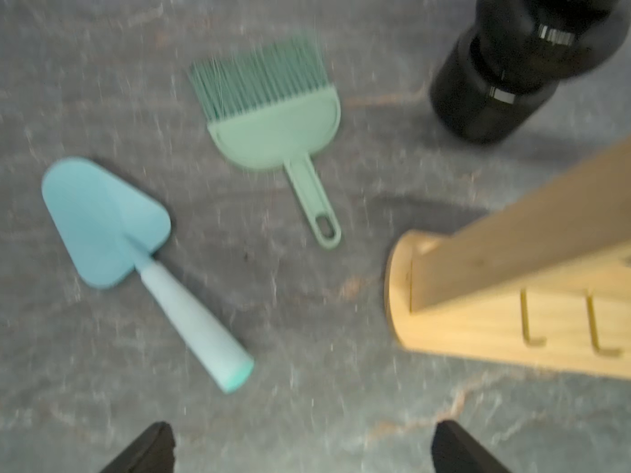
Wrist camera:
If you slide a sheet of paper up over the printed photo from its bottom edge, which of the green hand brush @ (272, 116) or the blue trowel @ (113, 229) gets hidden first?
the blue trowel

Suppose the blue trowel @ (113, 229) stays put and the green hand brush @ (272, 116) gets nudged toward it. Seen from the camera, does the green hand brush @ (272, 116) slide left or right?
left

Should I tell a person facing the camera to turn to their left from the green hand brush @ (272, 116) to find the blue trowel @ (113, 229)?
no

